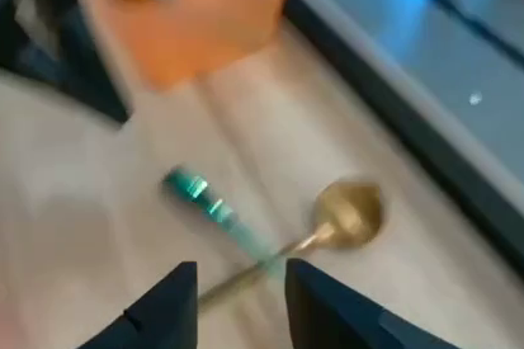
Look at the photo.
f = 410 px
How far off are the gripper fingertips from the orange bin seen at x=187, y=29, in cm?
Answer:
About 21.1 cm.
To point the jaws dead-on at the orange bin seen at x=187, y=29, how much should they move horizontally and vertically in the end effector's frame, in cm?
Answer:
2.2 cm left, 7.0 cm up.
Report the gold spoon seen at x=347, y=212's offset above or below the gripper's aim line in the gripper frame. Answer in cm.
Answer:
2.6 cm down.
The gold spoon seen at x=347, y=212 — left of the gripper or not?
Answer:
No.
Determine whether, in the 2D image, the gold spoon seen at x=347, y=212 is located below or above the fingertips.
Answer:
Above.
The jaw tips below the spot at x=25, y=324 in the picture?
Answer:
No.
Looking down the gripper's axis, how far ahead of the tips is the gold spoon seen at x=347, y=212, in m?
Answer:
About 0.116 m.
